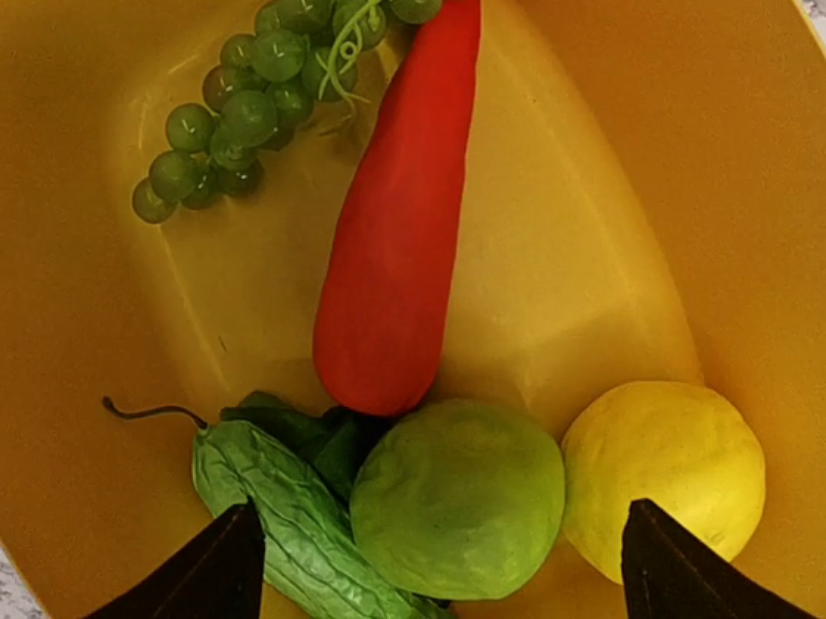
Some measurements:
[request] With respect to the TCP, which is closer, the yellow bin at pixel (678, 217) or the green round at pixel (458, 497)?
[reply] green round
